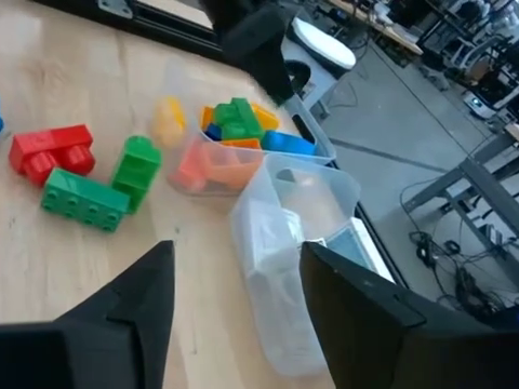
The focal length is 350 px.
Input: Which side border of the image, right or left, has less space between it and the green brick at <80, 199>?
Output: Left.
Input: From the wrist camera's view, on which side of the gripper, right or left, could another object sit without sharing the green brick at <80, 199>'s side?
Output: Right.
